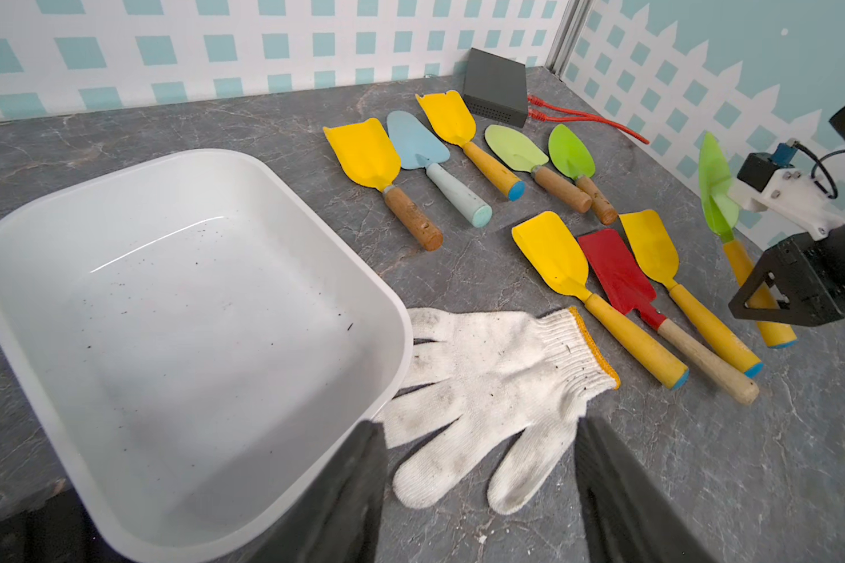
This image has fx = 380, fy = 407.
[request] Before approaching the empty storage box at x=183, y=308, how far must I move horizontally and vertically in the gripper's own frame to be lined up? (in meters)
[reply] You'd move 0.216m left and 0.092m down.
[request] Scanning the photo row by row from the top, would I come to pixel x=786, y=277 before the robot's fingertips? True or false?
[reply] True.
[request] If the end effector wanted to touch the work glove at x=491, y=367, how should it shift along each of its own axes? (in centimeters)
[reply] The fingertips will meet the work glove at x=491, y=367 after a gripper-frame move of 1.4cm right, 15.1cm down and 16.9cm forward.
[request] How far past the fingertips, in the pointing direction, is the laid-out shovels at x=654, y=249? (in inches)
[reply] 13.3in or so.
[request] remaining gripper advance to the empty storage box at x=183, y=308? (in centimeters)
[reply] Looks like 16.5cm.
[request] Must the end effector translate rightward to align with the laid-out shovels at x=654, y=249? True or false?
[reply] True
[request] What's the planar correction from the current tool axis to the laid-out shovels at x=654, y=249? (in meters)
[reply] It's 0.216m right and 0.145m down in the gripper's frame.
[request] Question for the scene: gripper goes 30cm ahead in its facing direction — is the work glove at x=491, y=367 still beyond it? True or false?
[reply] False
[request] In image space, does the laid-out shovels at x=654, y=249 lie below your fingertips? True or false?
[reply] False.
